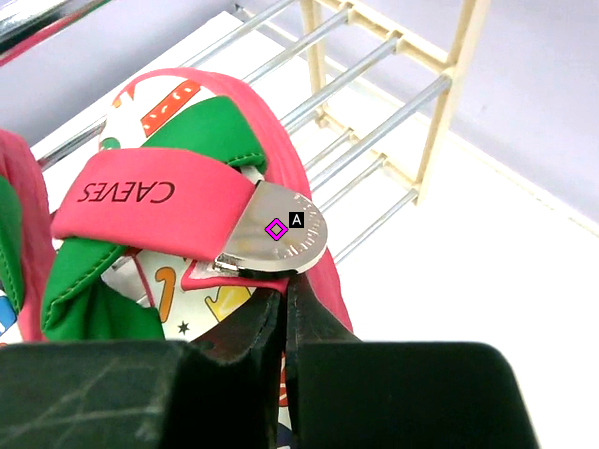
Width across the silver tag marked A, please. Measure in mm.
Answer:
32
